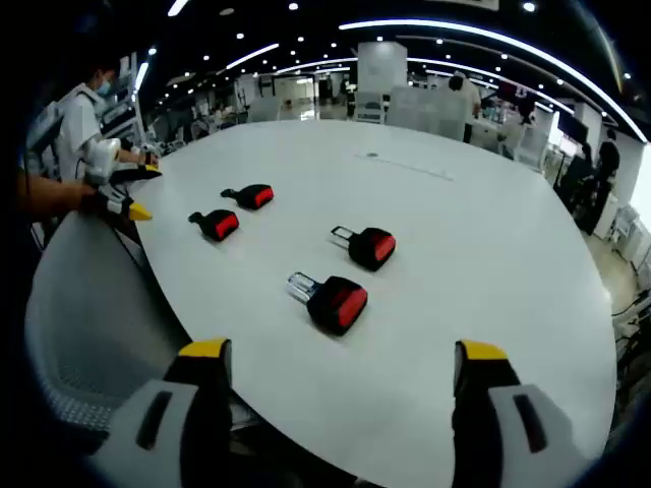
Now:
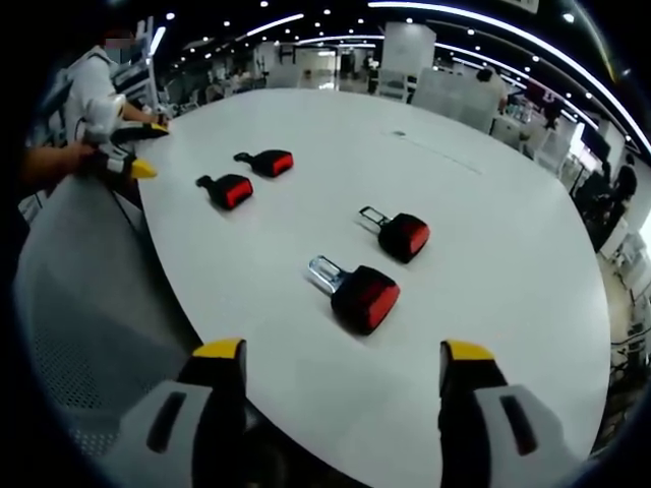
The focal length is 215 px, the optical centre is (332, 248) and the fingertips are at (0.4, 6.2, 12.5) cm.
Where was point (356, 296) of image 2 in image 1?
[327, 302]
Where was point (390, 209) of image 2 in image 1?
[359, 226]
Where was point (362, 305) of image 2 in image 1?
[332, 309]
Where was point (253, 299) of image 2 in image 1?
[244, 315]
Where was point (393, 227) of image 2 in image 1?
[360, 240]
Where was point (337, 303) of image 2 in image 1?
[312, 310]
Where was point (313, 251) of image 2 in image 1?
[291, 269]
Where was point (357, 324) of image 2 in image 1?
[329, 326]
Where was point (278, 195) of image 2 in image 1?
[261, 225]
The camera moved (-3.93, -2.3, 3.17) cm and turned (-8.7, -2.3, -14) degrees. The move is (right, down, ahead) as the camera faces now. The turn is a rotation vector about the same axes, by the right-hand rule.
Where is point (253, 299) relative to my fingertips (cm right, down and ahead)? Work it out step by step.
In image 1: (244, 315)
Lens distortion: too large to triangulate
Estimated depth ≈ 19.5 cm
Right of the camera ≈ -7.6 cm
Down from the camera ≈ 5.0 cm
From the fingertips = (right, down, depth) - fingertips = (-7.6, 5.0, 19.5) - (0.4, 6.2, 12.5) = (-8.0, -1.2, 7.0) cm
Between the fingers? no
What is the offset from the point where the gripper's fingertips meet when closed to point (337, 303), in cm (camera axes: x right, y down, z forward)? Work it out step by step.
In image 1: (312, 310)
Lens distortion: small
Without the rotation = (312, 310) rotated by (8.7, 2.3, 14) degrees = (311, 271)
Shift in y = 271 - 303 = -32 px
Pixels from centre = 271 - 248 = 23 px
Depth = (focal length × move down - pixels from centre × move ahead) / shift = (215 × (-2.3) - 23 × 3.17) / (-32) = (-494.5 - 72.91) / (-32) = -567.41 / (-32) = 17.7 cm
Right of the camera = (x - centre x) × depth / focal length = (337 - 332) × 17.7 / 215 = 0.4 cm
Down from the camera = (y - centre y) × depth / focal length = (303 - 248) × 17.7 / 215 = 4.5 cm
From the fingertips = (right, down, depth) - fingertips = (0.4, 4.5, 17.7) - (0.4, 6.2, 12.5) = (0.0, -1.7, 5.2) cm
Between the fingers? no
